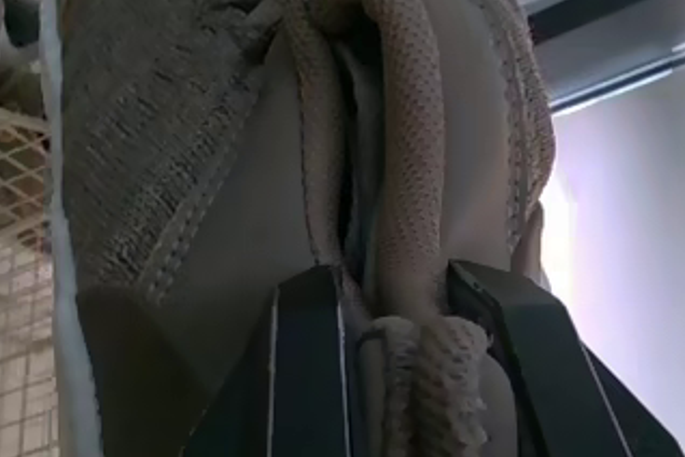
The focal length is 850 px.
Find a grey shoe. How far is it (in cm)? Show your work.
Position in the image: (300, 89)
Endpoints: (57, 259), (537, 250)
Apparent size = √((537 - 57)² + (259 - 250)²) = 480 px
Actual size ≈ 6.5 cm
Depth = focal length · actual size / apparent size = 850 · 6.5 / 480 = 11.5 cm
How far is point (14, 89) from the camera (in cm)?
42.7
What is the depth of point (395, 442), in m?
0.071
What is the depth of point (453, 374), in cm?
7.2
